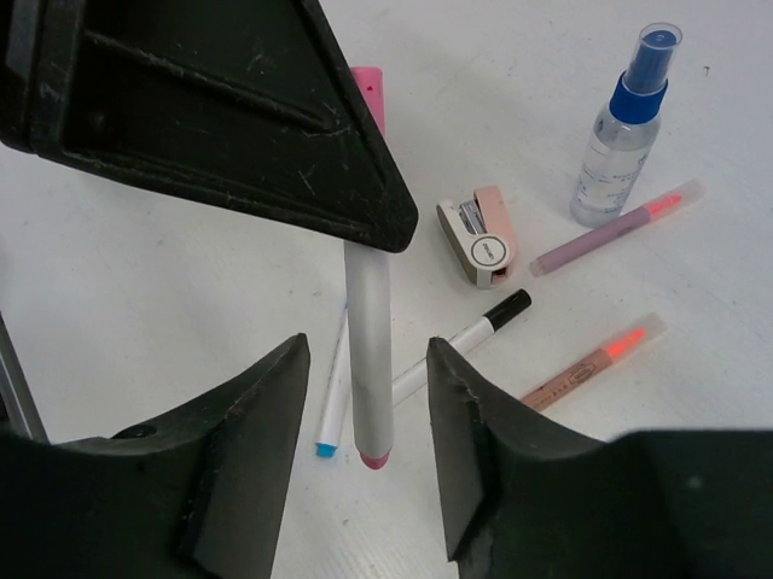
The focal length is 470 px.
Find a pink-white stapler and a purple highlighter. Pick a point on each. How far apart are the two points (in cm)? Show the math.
Pink-white stapler: pixel (476, 226), depth ≈ 30.2 cm
Purple highlighter: pixel (685, 193), depth ≈ 30.0 cm
Difference across the image ≈ 13.6 cm
Depth difference = 30.2 - 30.0 = 0.2 cm
Total distance = √(difference across the image² + depth difference²) = √(13.6² + 0.2²) = 13.6 cm
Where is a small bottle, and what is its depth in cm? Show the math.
Pixel: (626, 126)
Opposite edges: (600, 112), (655, 137)
Apparent size = √((655 - 600)² + (137 - 112)²) = 60 px
Real size ≈ 3.0 cm
Distance = focal length · real size / apparent size = 470 · 3.0 / 60 = 23.5 cm
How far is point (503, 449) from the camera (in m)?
0.064
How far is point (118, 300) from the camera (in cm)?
35.5
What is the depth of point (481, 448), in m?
0.071
